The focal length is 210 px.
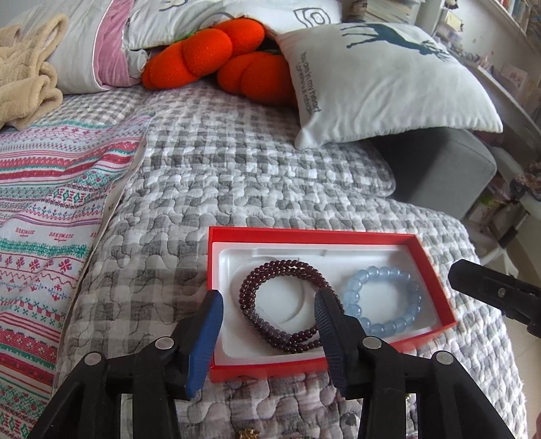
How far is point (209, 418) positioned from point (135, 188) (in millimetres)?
255

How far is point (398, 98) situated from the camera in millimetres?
325

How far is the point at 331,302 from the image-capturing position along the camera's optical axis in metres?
0.101

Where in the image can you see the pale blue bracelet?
(382, 274)

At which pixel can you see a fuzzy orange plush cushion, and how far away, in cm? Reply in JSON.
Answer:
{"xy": [216, 57], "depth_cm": 48.8}

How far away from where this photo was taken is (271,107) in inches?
21.01

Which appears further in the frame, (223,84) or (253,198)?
(223,84)

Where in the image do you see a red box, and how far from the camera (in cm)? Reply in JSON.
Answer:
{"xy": [304, 366], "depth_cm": 12.5}

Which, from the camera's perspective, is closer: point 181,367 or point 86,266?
point 181,367

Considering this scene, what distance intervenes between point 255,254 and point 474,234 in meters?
1.246

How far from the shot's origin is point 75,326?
0.149m

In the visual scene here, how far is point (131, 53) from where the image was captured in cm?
49.3

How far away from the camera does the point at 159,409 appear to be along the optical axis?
47mm

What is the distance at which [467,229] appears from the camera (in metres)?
0.967

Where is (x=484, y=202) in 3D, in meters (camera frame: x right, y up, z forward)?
(1.199, 0.138, 1.023)

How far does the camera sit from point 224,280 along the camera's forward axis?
0.521 feet

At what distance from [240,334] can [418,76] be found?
448 millimetres

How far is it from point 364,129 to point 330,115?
6.1cm

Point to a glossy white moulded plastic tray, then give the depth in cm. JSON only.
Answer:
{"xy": [233, 270], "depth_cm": 16.7}

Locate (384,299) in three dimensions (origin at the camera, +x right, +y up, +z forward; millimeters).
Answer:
(89, -57, 177)

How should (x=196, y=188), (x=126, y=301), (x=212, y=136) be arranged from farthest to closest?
(x=212, y=136)
(x=196, y=188)
(x=126, y=301)

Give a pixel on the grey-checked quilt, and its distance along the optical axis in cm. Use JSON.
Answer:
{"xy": [237, 189], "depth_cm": 28.5}

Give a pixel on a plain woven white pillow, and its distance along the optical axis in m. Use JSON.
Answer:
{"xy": [389, 88], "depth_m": 0.325}
